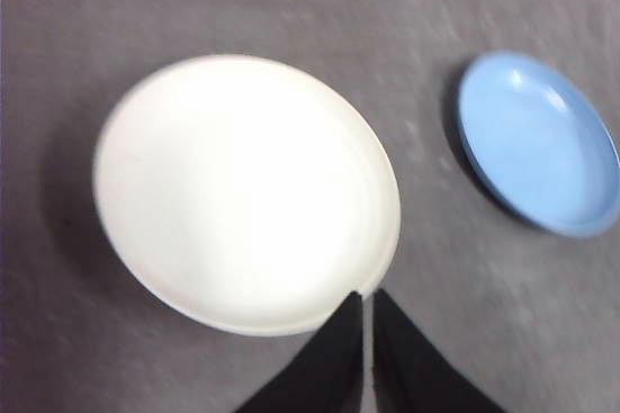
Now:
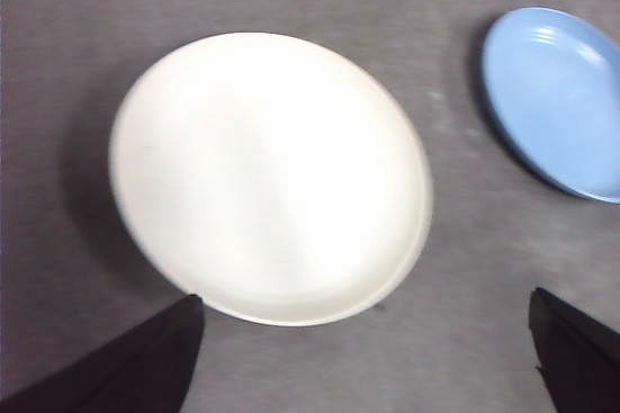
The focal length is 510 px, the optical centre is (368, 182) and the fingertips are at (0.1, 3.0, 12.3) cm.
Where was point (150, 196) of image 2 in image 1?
[129, 204]
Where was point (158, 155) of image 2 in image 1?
[141, 167]
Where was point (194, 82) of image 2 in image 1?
[182, 100]
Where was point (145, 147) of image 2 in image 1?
[129, 158]
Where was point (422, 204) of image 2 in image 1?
[392, 225]
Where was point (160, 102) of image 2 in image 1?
[148, 117]
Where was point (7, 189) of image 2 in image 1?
out of view
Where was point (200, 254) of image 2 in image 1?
[173, 263]
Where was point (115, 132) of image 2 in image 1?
[101, 141]
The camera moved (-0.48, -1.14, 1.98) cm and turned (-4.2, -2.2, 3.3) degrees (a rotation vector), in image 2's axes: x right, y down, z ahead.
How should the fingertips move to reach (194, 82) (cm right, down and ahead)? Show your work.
In image 1: (182, 100)
Lens distortion: small
With the camera's turn undone = (182, 100) rotated by (4.2, 2.2, -3.3) degrees = (196, 73)
Parallax in y = 73 - 82 = -9 px, too small to triangulate
Estimated depth ~ 34.1 cm
Right of the camera = (x - centre x) * depth / focal length = (194 - 368) * 34.1 / 510 = -11.6 cm
Down from the camera = (y - centre y) * depth / focal length = (82 - 182) * 34.1 / 510 = -6.7 cm
From the fingertips = (right, down, depth) - fingertips = (-11.6, -6.7, 34.1) - (0.1, 3.0, 12.3) = (-11.7, -9.7, 21.8) cm
Would closing now pinch that exact spot? no
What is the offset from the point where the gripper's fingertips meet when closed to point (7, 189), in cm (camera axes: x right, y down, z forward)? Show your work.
In image 1: out of view, so can't triangulate
Estimated depth ~ 28.6 cm
Right of the camera = (x - centre x) * depth / focal length = (7 - 368) * 28.6 / 510 = -20.2 cm
Down from the camera = (y - centre y) * depth / focal length = (189 - 182) * 28.6 / 510 = 0.4 cm
From the fingertips = (right, down, depth) - fingertips = (-20.2, 0.4, 28.6) - (0.1, 3.0, 12.3) = (-20.3, -2.6, 16.3) cm
Would closing now pinch that exact spot? no
